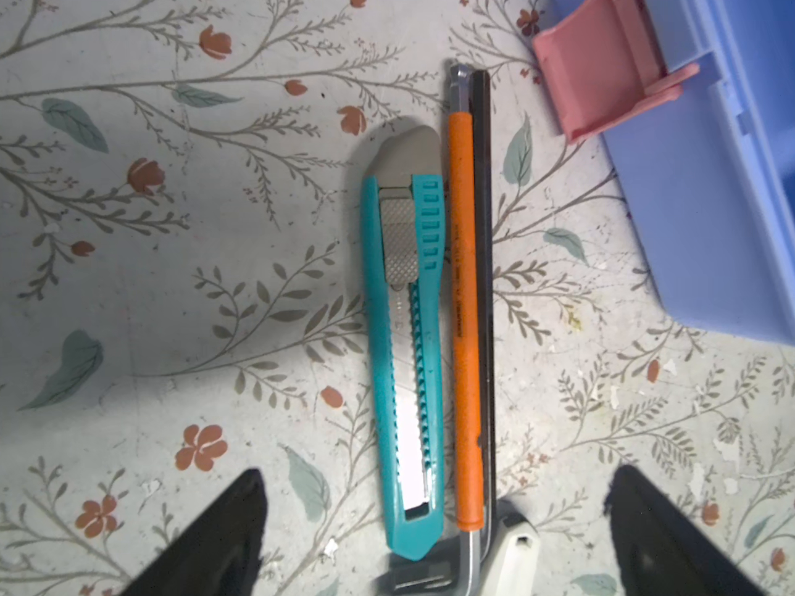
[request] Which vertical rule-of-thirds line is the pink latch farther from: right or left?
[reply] left
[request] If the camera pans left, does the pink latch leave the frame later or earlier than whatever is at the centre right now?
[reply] earlier
